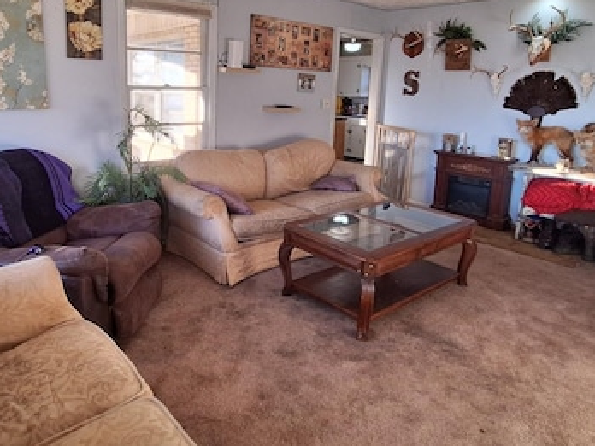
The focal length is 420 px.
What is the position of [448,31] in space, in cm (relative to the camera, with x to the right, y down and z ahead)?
(169, -221, 466)

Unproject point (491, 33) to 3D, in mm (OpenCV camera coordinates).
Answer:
(2066, -2084, 4476)

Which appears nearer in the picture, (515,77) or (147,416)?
(147,416)

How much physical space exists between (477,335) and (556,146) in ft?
8.37

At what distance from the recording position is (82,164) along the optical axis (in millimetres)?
3069

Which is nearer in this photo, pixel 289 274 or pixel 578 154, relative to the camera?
pixel 289 274

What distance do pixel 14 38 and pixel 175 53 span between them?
1.26 m

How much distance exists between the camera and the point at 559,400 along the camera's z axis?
2.24 meters

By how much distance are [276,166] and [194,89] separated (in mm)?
1034

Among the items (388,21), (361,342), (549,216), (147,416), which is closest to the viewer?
(147,416)

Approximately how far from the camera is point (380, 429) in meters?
1.96

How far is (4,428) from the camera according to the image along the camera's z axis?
1.18 metres

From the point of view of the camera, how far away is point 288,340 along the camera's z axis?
98.0 inches

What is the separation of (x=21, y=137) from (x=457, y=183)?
4.30m

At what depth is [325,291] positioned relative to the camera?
9.53 feet

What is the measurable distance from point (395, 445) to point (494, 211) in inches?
132

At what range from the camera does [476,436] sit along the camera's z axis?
1.98 meters

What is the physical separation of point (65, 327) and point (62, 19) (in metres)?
2.27

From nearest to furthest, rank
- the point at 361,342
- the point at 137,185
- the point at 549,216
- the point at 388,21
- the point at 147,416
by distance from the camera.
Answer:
the point at 147,416
the point at 361,342
the point at 137,185
the point at 549,216
the point at 388,21

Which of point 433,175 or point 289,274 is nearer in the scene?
point 289,274

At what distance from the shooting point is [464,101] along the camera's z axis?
4852mm

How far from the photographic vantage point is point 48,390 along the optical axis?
131 centimetres

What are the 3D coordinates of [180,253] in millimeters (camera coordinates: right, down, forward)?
(-965, 215, 3388)
